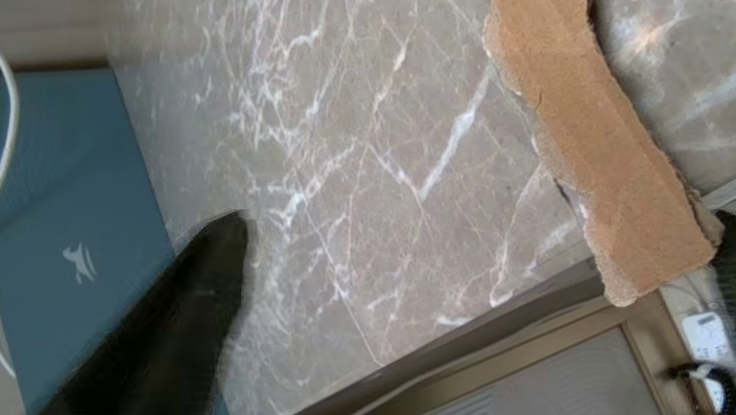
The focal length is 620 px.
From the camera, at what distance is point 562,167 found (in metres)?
0.13

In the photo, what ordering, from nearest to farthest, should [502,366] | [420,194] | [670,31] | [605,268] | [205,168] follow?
[670,31]
[605,268]
[420,194]
[205,168]
[502,366]

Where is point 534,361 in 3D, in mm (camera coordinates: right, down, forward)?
(291, 269, 1045)

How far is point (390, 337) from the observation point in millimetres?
235

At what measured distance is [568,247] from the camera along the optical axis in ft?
0.45

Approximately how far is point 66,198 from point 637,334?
986mm

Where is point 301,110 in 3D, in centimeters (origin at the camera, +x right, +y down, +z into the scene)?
(-2.7, -3.9, 26.1)

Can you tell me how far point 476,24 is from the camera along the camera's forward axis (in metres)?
0.15

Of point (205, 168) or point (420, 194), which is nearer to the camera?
point (420, 194)

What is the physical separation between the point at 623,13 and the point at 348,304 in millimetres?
181

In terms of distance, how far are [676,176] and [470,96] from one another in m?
0.06

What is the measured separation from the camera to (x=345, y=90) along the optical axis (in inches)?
8.70

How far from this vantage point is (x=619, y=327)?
1145mm

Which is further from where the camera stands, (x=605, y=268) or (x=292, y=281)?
(x=292, y=281)

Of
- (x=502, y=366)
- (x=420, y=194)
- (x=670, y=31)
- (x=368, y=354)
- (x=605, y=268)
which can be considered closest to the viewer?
(x=670, y=31)

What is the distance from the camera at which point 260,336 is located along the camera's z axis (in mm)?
426

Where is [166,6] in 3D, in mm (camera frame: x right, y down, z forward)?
(-134, -134, 440)

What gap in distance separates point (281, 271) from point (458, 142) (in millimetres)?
199

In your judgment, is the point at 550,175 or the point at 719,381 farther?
the point at 719,381

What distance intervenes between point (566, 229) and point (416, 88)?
65mm

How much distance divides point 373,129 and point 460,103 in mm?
52

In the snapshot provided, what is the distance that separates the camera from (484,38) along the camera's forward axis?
0.14 meters

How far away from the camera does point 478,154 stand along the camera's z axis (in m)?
0.16
